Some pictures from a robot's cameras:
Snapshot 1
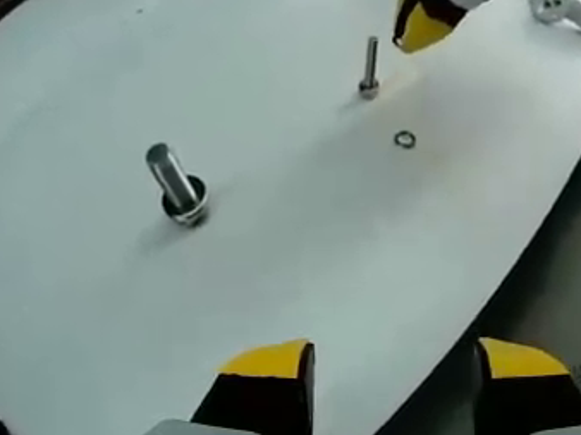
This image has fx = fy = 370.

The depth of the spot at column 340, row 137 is 29.7 centimeters.
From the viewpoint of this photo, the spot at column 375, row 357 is 21.0 centimeters away.
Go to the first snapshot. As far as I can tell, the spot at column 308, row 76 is 34.1 centimeters from the camera.
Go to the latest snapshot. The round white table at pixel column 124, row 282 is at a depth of 25.6 centimeters.
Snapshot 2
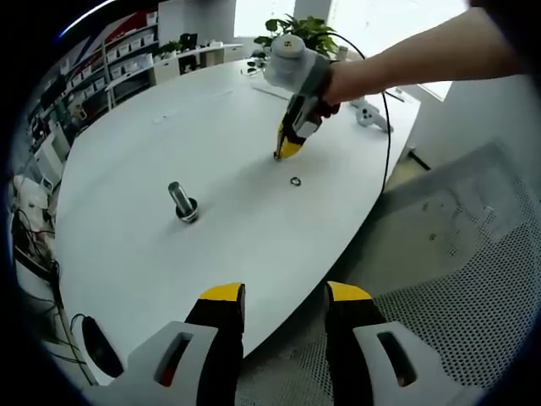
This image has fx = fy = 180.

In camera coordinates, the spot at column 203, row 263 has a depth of 21.3 centimeters.
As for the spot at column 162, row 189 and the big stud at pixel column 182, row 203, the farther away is the spot at column 162, row 189.
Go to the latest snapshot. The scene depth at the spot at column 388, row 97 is 80.5 centimeters.
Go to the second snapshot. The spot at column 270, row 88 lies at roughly 56.8 centimeters from the camera.
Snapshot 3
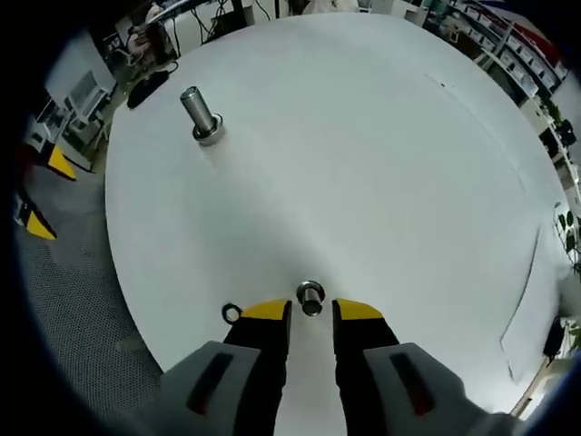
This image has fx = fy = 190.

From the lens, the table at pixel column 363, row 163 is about 17.0 centimeters away.
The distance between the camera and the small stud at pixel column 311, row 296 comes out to 12.5 centimeters.
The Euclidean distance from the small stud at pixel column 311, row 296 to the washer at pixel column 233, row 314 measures 6.7 centimeters.
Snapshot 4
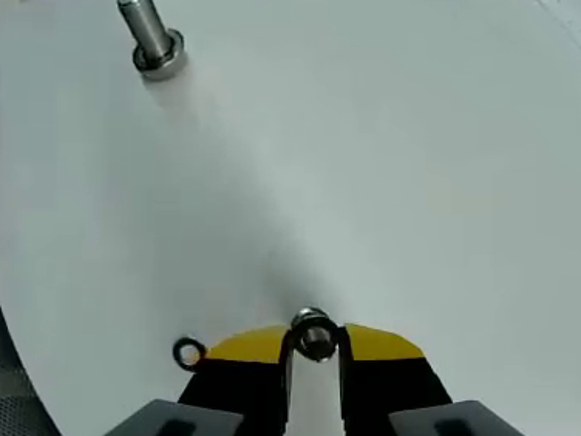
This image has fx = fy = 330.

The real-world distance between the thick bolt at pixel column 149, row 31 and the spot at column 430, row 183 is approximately 18.7 centimeters.
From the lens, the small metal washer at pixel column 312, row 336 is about 12.5 centimeters away.
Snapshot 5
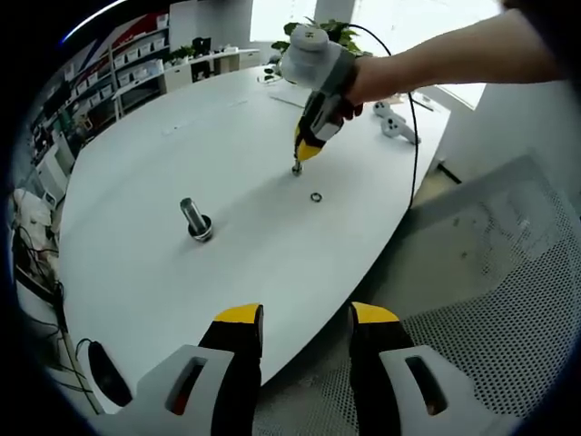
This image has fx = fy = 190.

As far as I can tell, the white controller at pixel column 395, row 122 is 45.0 centimeters from the camera.
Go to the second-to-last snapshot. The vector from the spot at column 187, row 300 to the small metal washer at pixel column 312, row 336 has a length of 7.3 centimeters.
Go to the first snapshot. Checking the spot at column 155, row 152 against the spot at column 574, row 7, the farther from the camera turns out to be the spot at column 574, row 7.
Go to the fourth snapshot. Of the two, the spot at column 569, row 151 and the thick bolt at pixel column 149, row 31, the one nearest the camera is the thick bolt at pixel column 149, row 31.
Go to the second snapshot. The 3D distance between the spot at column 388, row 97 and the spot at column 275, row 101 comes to 81.1 centimeters.
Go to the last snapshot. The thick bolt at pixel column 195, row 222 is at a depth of 21.5 centimeters.
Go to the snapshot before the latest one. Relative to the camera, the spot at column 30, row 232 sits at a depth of 17.0 centimeters.
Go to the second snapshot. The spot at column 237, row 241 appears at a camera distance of 23.6 centimeters.
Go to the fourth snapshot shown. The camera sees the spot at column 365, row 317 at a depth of 16.1 centimeters.
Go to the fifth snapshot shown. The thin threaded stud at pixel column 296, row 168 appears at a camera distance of 32.6 centimeters.
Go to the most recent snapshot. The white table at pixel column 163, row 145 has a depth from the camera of 37.1 centimeters.
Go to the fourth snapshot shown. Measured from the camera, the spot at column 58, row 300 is 16.1 centimeters away.
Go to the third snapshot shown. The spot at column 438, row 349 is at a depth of 11.8 centimeters.
